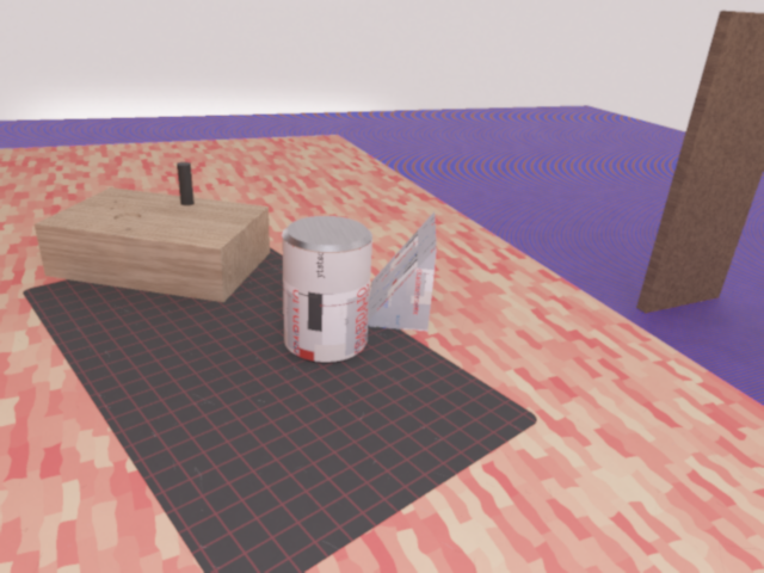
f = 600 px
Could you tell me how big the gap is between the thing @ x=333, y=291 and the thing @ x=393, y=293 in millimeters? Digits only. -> 12
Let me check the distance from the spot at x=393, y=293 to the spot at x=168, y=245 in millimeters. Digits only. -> 224
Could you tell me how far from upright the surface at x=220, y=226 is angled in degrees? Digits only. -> 90
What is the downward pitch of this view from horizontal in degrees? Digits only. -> 27
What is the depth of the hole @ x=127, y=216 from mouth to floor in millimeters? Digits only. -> 4
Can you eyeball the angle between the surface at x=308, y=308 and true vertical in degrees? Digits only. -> 0
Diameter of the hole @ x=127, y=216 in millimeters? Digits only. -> 27
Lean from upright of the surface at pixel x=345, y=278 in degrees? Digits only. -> 0
